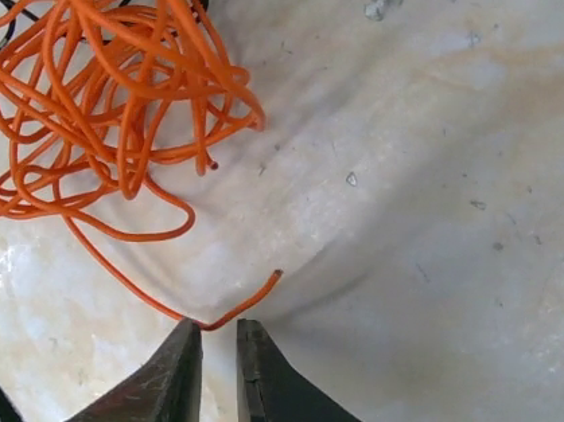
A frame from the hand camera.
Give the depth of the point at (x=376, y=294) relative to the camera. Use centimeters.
14.3 cm
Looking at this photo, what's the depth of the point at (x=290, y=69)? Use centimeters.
14.3 cm
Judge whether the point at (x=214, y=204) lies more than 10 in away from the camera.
No
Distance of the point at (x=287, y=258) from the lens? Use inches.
5.8 in
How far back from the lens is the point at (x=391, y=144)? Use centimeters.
13.8 cm
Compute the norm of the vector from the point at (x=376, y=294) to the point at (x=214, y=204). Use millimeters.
47 mm
